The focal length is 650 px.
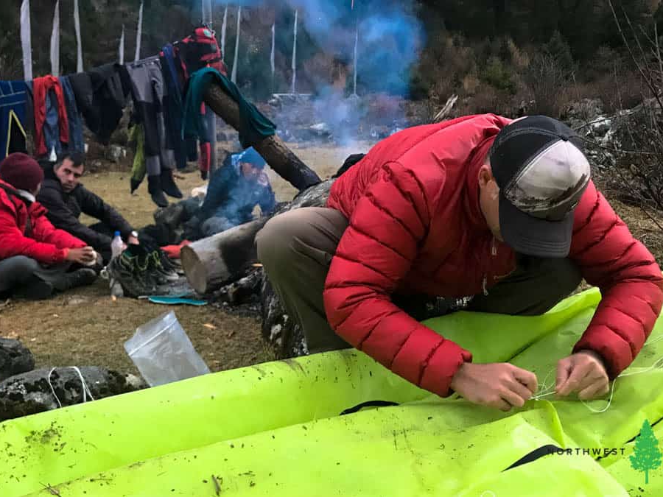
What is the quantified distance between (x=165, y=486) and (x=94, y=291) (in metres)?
3.53

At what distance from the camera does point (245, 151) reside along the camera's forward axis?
648cm

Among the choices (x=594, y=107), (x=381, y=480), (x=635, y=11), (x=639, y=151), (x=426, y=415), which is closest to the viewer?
(x=381, y=480)

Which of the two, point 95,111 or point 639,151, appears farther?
point 95,111

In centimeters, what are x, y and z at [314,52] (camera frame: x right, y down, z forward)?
(-26, -304, 1005)

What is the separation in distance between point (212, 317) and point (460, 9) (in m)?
7.64

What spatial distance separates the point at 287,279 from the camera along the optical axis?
1.97m

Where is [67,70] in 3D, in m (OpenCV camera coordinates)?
(-3.72, -2.51, 9.01)

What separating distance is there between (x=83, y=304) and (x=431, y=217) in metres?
3.23

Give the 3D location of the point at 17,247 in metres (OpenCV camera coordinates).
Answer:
(-2.03, 0.00, 4.14)

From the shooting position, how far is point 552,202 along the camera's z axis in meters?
1.36

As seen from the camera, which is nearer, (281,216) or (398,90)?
(281,216)

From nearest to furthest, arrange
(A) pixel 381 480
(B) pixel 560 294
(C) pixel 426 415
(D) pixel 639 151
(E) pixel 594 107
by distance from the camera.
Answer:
(A) pixel 381 480 → (C) pixel 426 415 → (B) pixel 560 294 → (D) pixel 639 151 → (E) pixel 594 107

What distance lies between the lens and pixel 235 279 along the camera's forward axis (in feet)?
14.3

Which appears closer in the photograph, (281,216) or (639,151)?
(281,216)

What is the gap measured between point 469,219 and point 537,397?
450 millimetres

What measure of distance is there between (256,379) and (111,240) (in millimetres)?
3871

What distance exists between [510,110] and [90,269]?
6101mm

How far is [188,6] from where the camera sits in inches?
361

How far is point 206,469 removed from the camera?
1.26m

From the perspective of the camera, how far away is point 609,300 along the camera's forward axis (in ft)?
5.41

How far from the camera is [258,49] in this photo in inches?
369

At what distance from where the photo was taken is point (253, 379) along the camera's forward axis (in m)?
1.61
